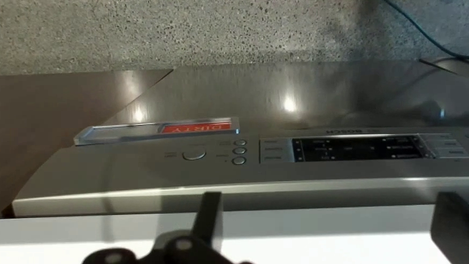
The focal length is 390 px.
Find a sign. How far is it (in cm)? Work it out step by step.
Pixel: (200, 127)
Edge pixels: (162, 129), (230, 125)
Size in the image = √((230 - 162)² + (129 - 125)²) = 68 px
Real size ≈ 7.6 cm
Depth = focal length · real size / size in the image = 390 · 7.6 / 68 = 43.6 cm
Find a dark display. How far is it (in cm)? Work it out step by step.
Pixel: (395, 146)
Edge pixels: (293, 150), (418, 146)
Size in the image = √((418 - 293)² + (150 - 146)²) = 125 px
Real size ≈ 11.1 cm
Depth = focal length · real size / size in the image = 390 · 11.1 / 125 = 34.6 cm
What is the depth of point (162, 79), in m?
0.803
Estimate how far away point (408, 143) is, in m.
0.356
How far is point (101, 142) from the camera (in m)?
0.407
